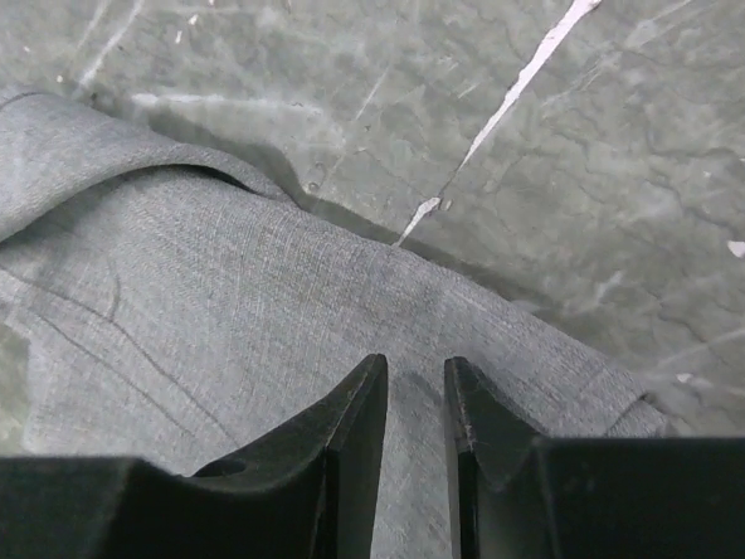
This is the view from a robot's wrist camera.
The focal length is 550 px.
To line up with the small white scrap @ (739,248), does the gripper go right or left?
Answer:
right
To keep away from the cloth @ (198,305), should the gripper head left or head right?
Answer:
right
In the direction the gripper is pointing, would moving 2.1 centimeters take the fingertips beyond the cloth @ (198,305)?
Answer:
no
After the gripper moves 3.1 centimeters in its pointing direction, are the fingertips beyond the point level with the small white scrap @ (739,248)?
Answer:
yes
